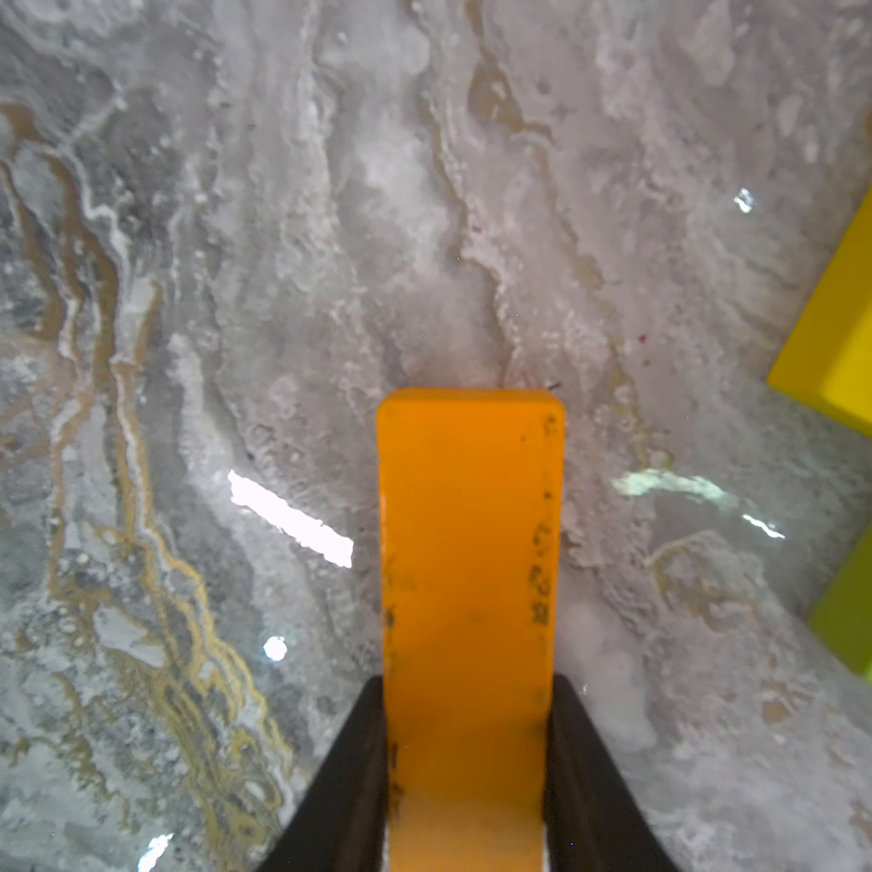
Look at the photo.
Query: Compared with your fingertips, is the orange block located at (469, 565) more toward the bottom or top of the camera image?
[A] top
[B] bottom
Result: A
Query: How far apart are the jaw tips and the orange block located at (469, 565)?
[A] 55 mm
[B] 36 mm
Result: B
